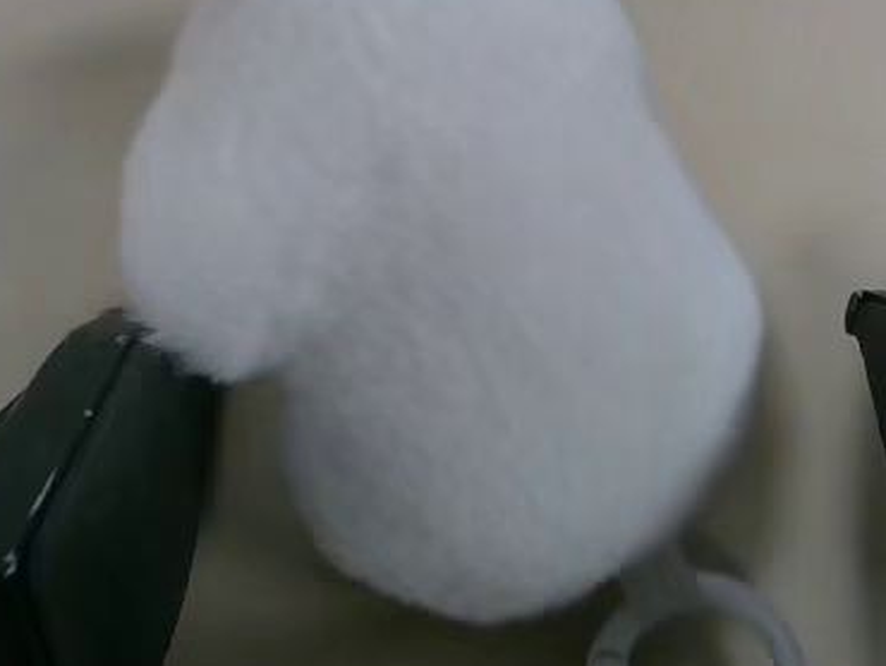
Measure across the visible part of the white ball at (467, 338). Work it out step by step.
Physical span ≈ 4.5 cm
Endpoints: (281, 428), (713, 221)
Apparent span = √((713 - 281)² + (428 - 221)²) = 479 px
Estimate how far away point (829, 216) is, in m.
0.12
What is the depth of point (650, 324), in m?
0.08
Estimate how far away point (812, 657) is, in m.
0.10
